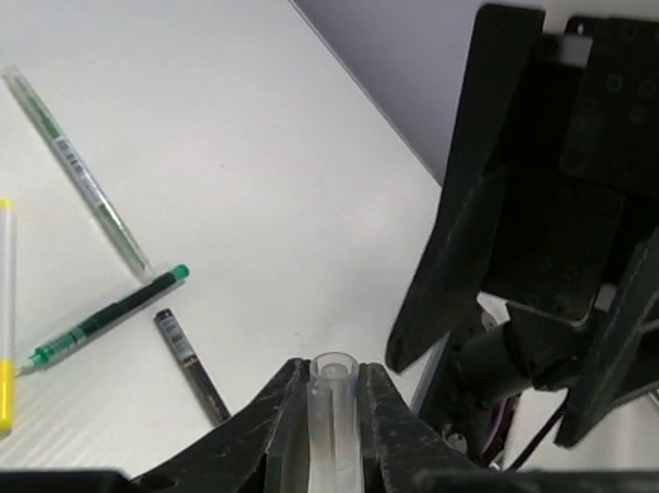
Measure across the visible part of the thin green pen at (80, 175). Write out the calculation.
Physical size ≈ 15.3 cm
Edges: (8, 68), (149, 277)
Size in pixels = √((149 − 8)² + (277 − 68)²) = 252 px
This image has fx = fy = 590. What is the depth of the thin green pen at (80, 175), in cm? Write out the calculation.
Depth = focal length × physical size / size in pixels = 590 × 15.3 / 252 = 35.8 cm
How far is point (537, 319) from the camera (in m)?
0.461
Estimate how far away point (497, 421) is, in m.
0.552
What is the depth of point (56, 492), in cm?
3.4
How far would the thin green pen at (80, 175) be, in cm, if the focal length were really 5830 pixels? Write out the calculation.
Depth = focal length × physical size / size in pixels = 5830 × 15.3 / 252 = 354.0 cm
